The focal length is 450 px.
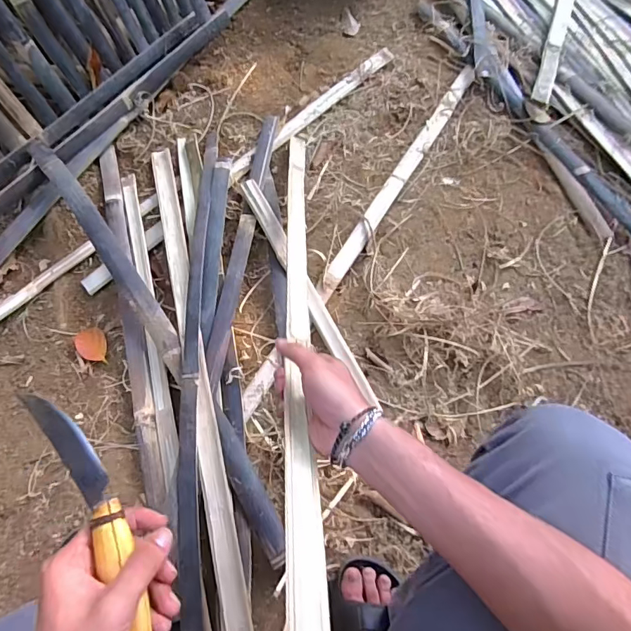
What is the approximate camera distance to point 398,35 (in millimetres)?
1116

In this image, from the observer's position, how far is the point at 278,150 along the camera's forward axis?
3.142ft

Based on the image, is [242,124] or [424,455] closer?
[424,455]

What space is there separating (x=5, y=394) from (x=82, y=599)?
64.2 cm

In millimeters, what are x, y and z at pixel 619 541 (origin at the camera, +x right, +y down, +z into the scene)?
(219, 164, 380)

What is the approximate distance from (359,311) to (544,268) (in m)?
0.364

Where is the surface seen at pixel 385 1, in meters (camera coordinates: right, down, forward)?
(0.175, -0.818, 1.151)

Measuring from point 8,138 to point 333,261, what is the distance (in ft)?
2.364

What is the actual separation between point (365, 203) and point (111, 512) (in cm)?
74.1

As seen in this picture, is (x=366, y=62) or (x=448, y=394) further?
(x=366, y=62)

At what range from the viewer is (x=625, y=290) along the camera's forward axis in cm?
90.8

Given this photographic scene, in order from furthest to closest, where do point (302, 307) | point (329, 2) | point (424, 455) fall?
point (329, 2) > point (302, 307) > point (424, 455)

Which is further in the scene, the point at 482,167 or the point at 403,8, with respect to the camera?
the point at 403,8

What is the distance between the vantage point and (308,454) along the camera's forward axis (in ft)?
1.366

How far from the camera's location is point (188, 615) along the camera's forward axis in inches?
22.68

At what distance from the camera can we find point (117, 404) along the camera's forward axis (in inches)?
29.44

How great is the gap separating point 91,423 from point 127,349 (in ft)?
0.444

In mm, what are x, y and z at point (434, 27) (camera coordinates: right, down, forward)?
(288, -718, 1118)

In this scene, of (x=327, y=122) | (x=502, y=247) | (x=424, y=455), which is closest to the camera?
(x=424, y=455)

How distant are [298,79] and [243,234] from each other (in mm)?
474

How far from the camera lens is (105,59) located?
3.022 feet

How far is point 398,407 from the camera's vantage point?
765 mm

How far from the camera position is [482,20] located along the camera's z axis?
1.113 m
